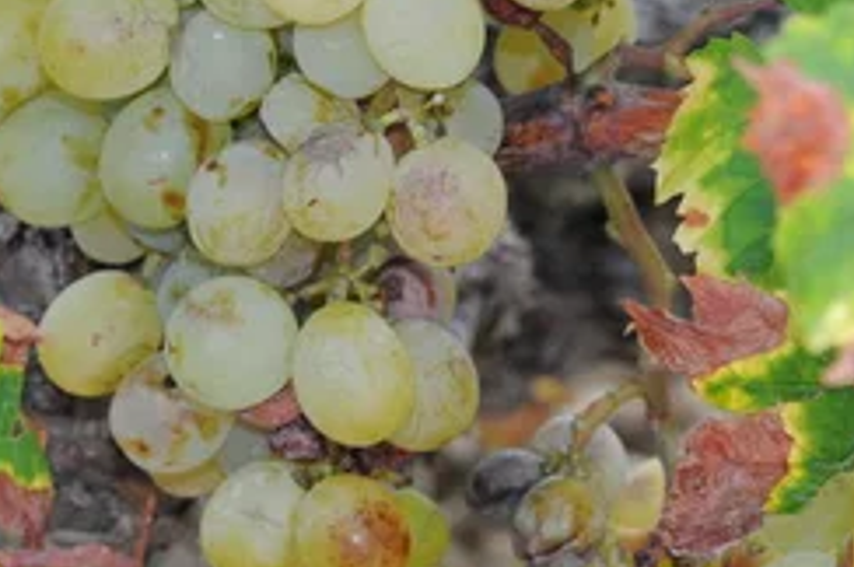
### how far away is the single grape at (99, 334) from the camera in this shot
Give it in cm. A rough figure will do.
42 cm

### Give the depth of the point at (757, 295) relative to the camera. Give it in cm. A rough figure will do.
38 cm

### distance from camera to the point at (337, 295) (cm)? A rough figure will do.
41 cm

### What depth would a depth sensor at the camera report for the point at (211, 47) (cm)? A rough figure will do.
41 cm

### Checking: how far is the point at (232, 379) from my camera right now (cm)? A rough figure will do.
40 cm

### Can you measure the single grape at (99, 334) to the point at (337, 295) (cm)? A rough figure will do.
3 cm

